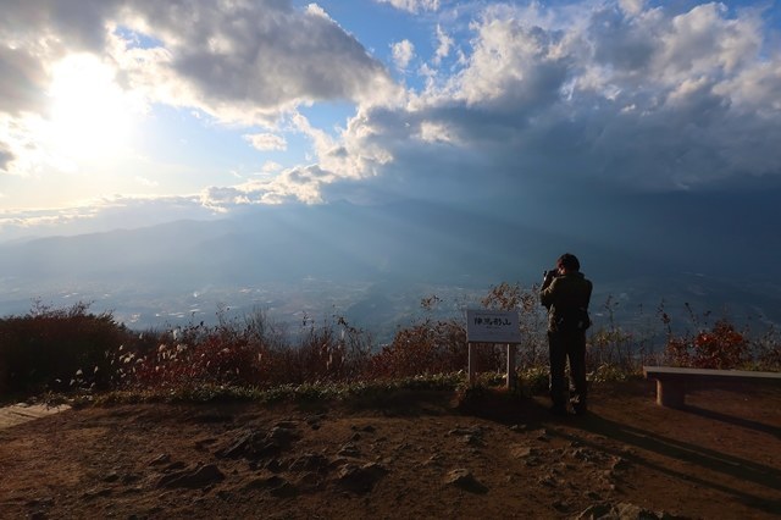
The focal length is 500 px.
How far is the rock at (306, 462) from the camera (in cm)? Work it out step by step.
Endpoints: (289, 464), (329, 462)
True size ≈ 37.4 cm
Apparent size = √((329 - 289)² + (464 - 462)²) = 40 px
Distance = focal length × true size / apparent size = 500 × 37.4 / 40 = 467.5 cm
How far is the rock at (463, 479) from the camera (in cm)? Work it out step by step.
Endpoints: (445, 477), (487, 489)
True size ≈ 37.9 cm
Apparent size = √((487 - 445)² + (489 - 477)²) = 44 px
Distance = focal length × true size / apparent size = 500 × 37.9 / 44 = 430.7 cm
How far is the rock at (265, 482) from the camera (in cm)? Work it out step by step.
Endpoints: (245, 486), (286, 480)
True size ≈ 37.0 cm
Apparent size = √((286 - 245)² + (486 - 480)²) = 41 px
Distance = focal length × true size / apparent size = 500 × 37.0 / 41 = 451.2 cm
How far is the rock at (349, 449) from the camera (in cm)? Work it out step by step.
Endpoints: (336, 453), (362, 453)
True size ≈ 25.6 cm
Apparent size = 362 - 336 = 26 px
Distance = focal length × true size / apparent size = 500 × 25.6 / 26 = 492.3 cm
